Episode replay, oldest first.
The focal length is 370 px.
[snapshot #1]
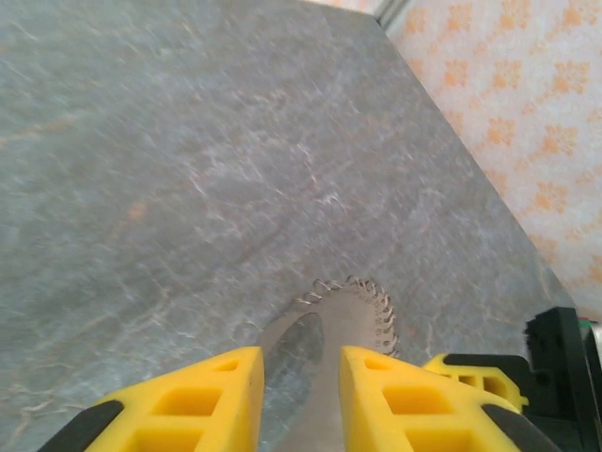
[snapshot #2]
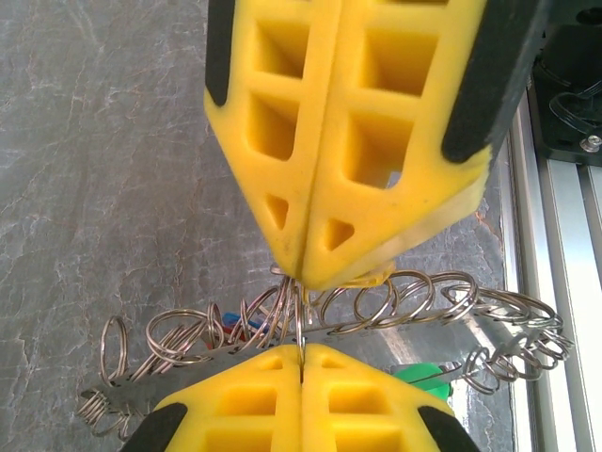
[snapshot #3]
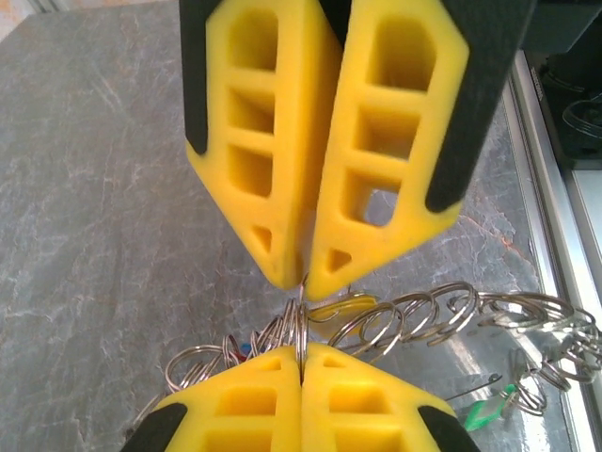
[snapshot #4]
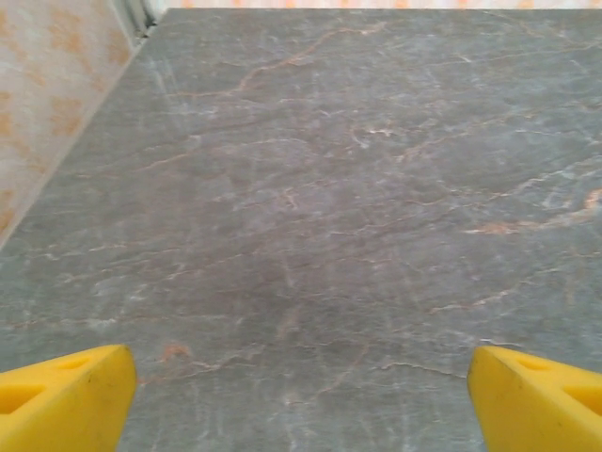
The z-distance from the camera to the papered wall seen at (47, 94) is 15.5 inches.
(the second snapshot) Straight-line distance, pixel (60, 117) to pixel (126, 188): 4.2 inches.
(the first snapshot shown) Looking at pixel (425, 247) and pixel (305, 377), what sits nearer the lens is pixel (305, 377).
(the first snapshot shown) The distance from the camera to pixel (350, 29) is 25.9 inches.
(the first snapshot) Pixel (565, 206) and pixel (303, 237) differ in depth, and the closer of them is pixel (303, 237).
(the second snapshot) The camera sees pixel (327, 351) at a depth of 3.4 inches.
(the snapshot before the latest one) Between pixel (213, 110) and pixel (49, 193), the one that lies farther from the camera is pixel (49, 193).
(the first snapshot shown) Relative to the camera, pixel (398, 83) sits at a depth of 25.1 inches.
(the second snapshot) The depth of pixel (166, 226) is 10.2 inches.
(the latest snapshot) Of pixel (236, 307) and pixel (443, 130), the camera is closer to pixel (236, 307).
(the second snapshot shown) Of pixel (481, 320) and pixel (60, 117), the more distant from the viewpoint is pixel (60, 117).
